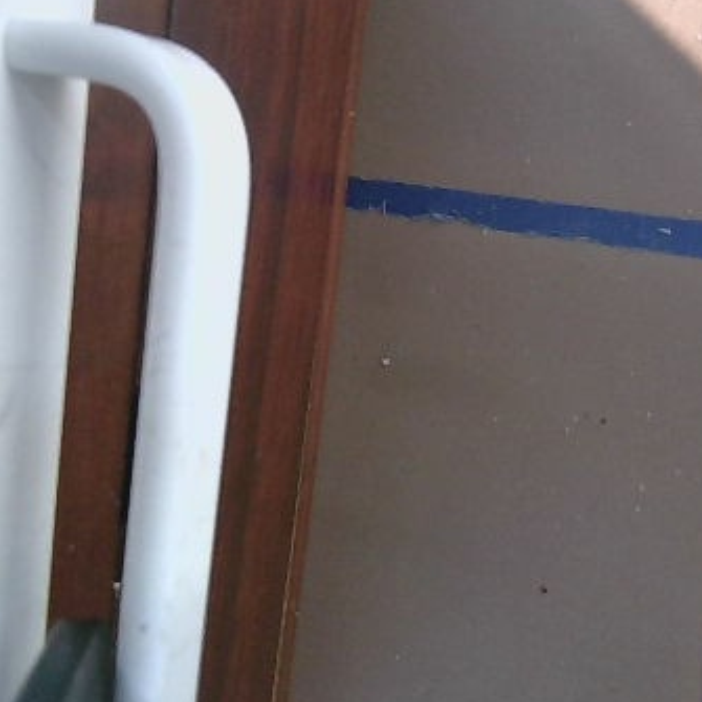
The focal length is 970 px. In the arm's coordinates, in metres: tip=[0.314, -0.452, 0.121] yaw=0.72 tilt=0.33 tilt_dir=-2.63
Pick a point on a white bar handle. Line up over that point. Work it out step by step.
White bar handle: pixel (185, 405)
Spot straight below the gripper: (516, 467)
Gap right in the picture: about -0.016 m
Gap up in the picture: about 0.044 m
Picture right, in the arm's axes = (cos(yaw), sin(yaw)) = (cos(0.72), sin(0.72)) = (0.752, 0.659)
Picture up, in the arm's axes = (-sin(yaw), cos(yaw)) = (-0.659, 0.752)
Move = gap right * picture right + gap up * picture up = -0.016 * (0.752, 0.659) + 0.044 * (-0.659, 0.752) = (-0.041, 0.023) m
Goal = tip + move = (0.314, -0.452) + (-0.041, 0.023) = (0.273, -0.429) m
Distance to move = sqrt((-0.041)^2 + 0.023^2) = 0.047 m
Lined up already (within 0.02 m)? 0.047 >= 0.02, so no
